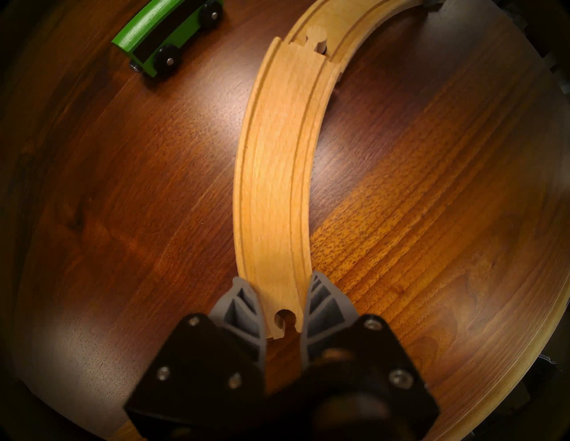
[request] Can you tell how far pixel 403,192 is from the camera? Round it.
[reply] 5 inches
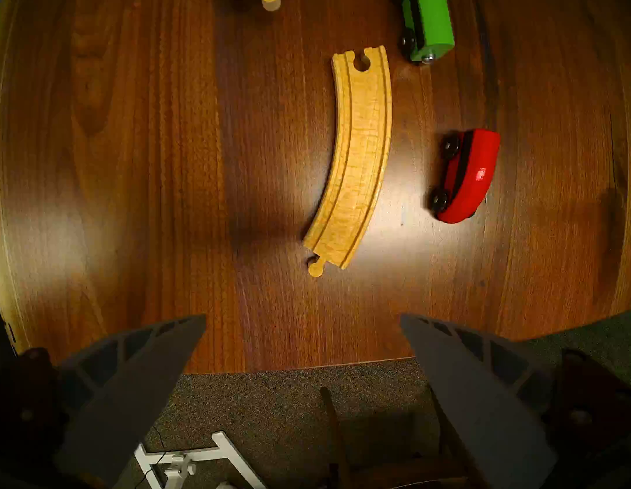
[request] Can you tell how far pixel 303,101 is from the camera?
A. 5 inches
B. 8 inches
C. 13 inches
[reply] B
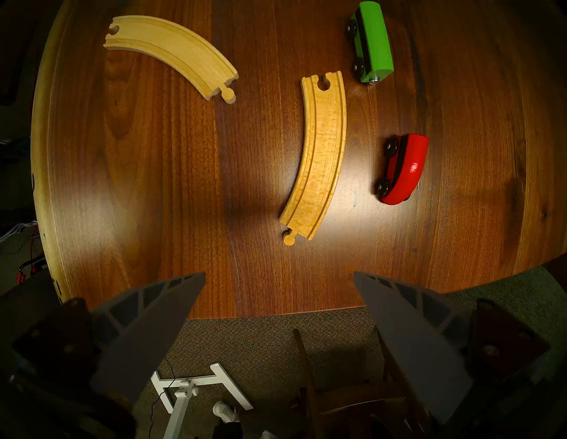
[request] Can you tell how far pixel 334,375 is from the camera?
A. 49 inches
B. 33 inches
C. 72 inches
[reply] A
